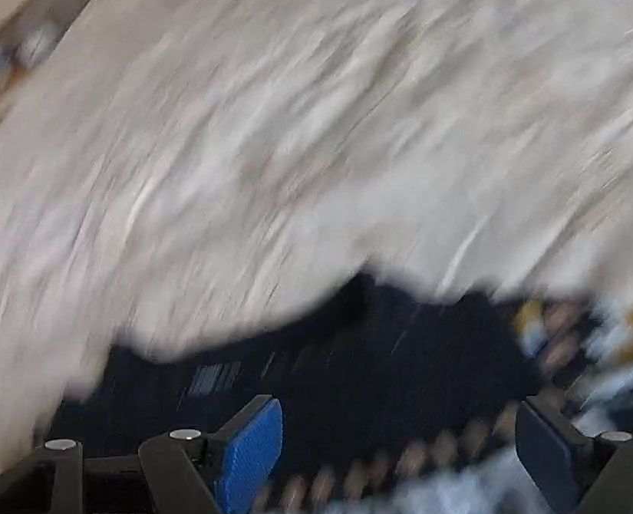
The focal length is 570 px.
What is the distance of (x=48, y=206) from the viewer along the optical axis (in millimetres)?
594

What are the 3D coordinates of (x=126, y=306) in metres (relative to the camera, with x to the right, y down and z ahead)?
(-0.137, 0.034, 0.396)

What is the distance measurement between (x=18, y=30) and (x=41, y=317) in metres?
1.491

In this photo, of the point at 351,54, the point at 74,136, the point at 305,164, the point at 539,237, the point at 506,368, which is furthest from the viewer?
the point at 74,136

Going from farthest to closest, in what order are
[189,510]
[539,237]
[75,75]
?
[75,75]
[539,237]
[189,510]

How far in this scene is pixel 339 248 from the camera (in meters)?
0.327

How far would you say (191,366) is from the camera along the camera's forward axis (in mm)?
325

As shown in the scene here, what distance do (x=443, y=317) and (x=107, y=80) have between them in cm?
70.3

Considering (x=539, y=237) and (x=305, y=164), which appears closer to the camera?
(x=539, y=237)

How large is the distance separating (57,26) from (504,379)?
177.0 cm

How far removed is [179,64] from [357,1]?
24.5 centimetres

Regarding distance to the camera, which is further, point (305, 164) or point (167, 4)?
point (167, 4)

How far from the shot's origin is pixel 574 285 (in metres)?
0.237

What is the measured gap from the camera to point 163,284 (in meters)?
0.390

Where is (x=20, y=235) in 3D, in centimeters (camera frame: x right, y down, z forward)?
(-34.0, -2.7, 59.1)

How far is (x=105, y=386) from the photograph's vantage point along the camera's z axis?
34.3cm

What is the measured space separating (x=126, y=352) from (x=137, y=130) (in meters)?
0.325

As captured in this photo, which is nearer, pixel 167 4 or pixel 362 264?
pixel 362 264

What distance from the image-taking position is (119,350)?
34.5 centimetres

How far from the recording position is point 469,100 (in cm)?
34.7

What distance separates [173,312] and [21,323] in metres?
0.204

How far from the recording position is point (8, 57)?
1.537m

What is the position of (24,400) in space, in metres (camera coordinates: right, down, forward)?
(-0.231, 0.107, 0.395)
